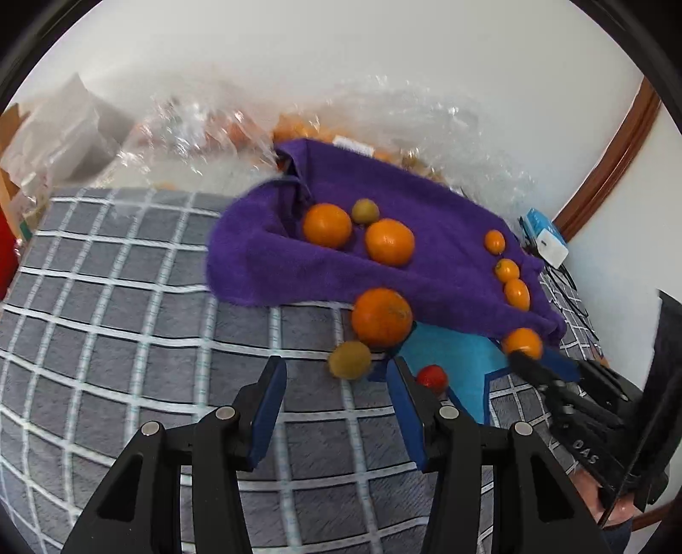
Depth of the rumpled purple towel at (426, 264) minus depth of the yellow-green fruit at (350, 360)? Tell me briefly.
It's 10.1 centimetres deeper.

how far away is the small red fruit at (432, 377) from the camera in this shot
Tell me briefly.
Somewhere near 15.9 centimetres.

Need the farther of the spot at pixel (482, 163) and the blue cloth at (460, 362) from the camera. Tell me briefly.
The spot at pixel (482, 163) is farther.

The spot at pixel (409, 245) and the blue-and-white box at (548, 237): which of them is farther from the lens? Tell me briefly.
The blue-and-white box at (548, 237), by depth.

